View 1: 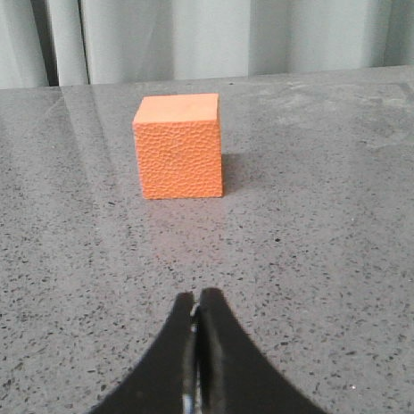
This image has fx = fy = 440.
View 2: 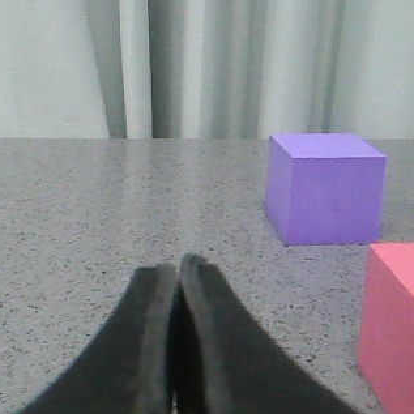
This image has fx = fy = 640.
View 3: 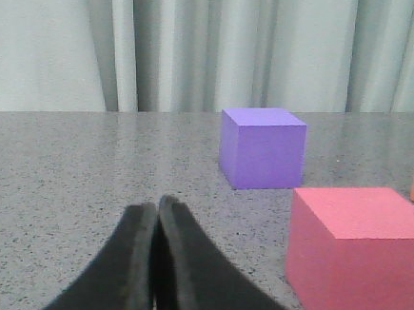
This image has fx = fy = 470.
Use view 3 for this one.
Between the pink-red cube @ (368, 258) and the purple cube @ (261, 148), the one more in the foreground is the pink-red cube.
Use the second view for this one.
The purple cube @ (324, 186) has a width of 8.0cm.
